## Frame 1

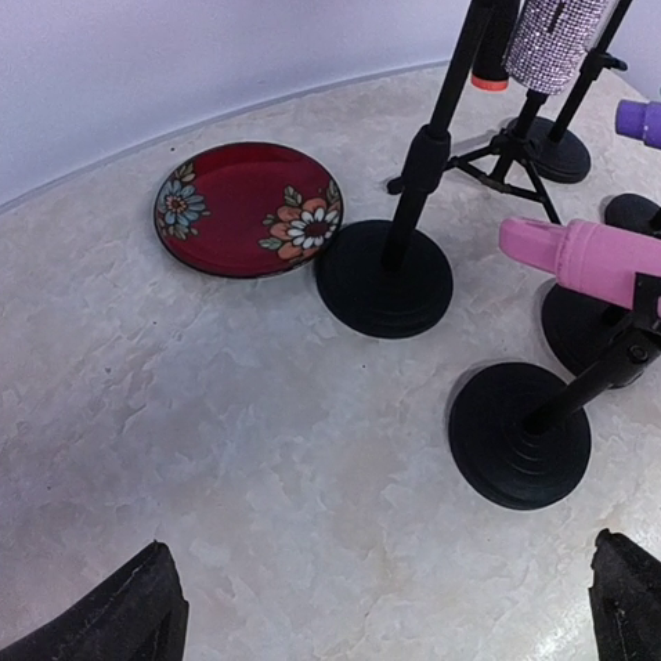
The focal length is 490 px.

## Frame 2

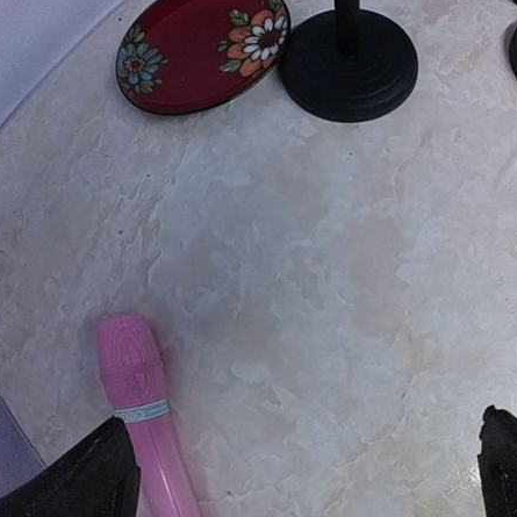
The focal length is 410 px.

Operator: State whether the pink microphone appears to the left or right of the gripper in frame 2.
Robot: Left.
